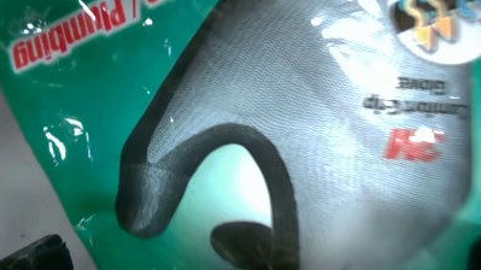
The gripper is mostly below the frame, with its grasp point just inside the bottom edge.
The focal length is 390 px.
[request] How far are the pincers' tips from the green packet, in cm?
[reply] My estimate: 4.9 cm.
